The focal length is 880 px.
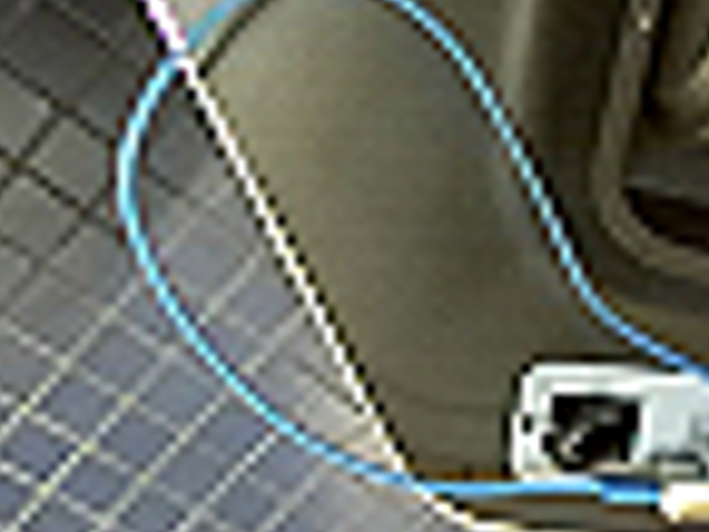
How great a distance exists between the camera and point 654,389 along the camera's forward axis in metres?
0.342

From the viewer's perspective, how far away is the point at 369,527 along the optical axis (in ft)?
2.418

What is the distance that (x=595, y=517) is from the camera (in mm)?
341

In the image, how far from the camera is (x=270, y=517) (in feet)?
2.389

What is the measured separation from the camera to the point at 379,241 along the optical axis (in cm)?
32.6

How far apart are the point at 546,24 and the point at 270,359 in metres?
0.428

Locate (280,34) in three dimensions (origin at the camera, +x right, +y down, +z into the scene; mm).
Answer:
(-23, -76, 309)

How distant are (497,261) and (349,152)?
0.067 meters

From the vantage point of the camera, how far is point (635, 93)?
0.944 ft

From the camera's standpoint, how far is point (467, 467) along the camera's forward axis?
346 millimetres

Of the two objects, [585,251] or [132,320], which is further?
[132,320]

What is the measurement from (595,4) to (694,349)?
5.46 inches

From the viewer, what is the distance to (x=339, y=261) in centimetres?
32.7

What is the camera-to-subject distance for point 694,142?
0.910 ft

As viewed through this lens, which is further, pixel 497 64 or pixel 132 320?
pixel 132 320

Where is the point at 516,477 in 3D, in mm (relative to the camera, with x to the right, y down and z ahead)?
(65, 85, 344)

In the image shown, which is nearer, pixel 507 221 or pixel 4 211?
pixel 507 221

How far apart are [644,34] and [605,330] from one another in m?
0.114

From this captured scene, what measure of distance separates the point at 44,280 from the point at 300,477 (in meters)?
0.239

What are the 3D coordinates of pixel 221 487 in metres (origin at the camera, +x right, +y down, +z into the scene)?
(-0.104, 0.178, 0.719)

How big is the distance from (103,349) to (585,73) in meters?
0.477
